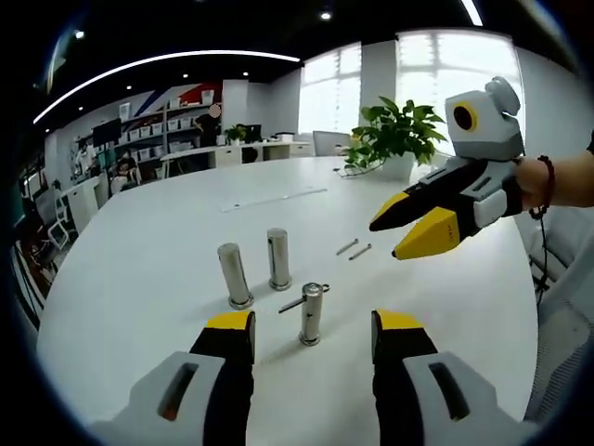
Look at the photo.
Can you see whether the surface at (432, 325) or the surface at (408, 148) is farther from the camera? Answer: surface at (408, 148)
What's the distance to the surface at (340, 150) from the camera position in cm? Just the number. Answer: 166.1
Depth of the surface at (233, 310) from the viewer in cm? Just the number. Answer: 17.3
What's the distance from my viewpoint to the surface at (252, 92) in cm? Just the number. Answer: 454.5
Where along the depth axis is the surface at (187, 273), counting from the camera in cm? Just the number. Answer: 21.3
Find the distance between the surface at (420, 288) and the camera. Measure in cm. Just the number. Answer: 20.5
